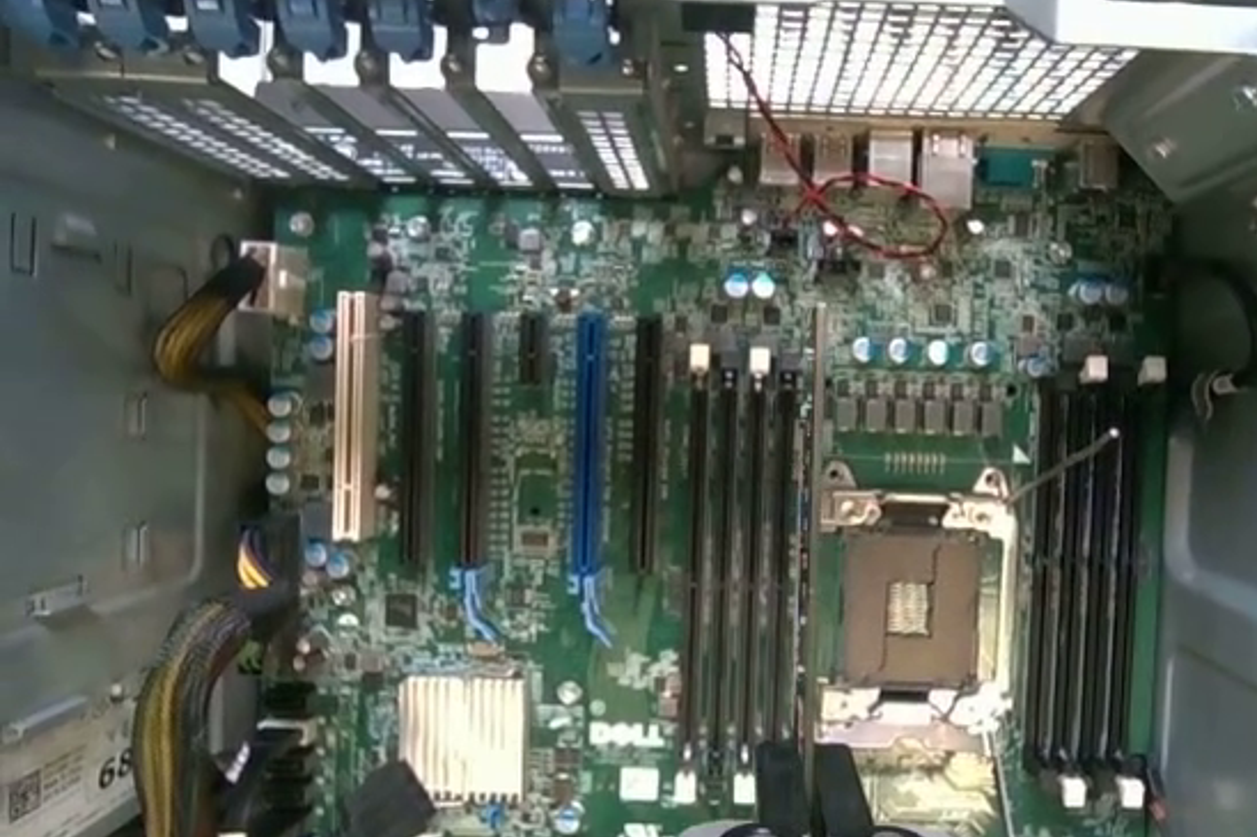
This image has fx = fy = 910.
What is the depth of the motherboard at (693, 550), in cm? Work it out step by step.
True size ≈ 30.5 cm
Edge pixels: (302, 576), (1158, 520)
Size in pixels = sqrt((1158 - 302)^2 + (576 - 520)^2) = 858 px
Depth = focal length * true size / size in pixels = 910 * 30.5 / 858 = 32.3 cm
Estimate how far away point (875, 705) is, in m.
0.325
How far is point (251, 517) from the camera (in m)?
0.319
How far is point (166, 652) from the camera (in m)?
0.244
